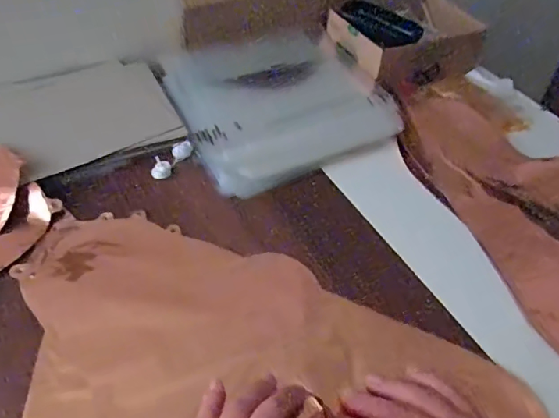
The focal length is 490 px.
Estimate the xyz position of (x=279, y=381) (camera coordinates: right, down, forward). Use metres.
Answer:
(0.000, 0.131, 0.369)

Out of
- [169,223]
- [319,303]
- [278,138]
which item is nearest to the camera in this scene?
[319,303]

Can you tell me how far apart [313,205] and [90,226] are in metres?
0.217

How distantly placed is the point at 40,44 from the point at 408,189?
1.497 ft

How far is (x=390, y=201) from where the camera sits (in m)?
0.524

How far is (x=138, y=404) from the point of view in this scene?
1.143ft

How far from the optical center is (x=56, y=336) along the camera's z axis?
0.383 m

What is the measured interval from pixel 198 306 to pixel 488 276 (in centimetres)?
26.9

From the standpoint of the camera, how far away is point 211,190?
19.77 inches

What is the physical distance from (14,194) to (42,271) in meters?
0.089

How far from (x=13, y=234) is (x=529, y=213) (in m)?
0.515

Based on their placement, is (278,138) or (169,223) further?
(278,138)

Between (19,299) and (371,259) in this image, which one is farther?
(371,259)

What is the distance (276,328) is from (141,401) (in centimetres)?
11.7

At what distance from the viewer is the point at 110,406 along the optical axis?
0.346 metres

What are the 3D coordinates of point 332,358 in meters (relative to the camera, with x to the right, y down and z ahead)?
(0.042, 0.118, 0.384)

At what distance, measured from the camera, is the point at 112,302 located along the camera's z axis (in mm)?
407

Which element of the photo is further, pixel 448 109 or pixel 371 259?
pixel 448 109

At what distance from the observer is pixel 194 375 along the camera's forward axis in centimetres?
36.8

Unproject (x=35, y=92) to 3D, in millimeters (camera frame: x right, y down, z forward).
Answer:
(-281, -134, 560)

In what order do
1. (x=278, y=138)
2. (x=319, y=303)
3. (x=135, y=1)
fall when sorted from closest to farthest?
(x=319, y=303) < (x=278, y=138) < (x=135, y=1)

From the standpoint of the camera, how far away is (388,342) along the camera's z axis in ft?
1.288

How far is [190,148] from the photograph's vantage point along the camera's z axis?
0.533m
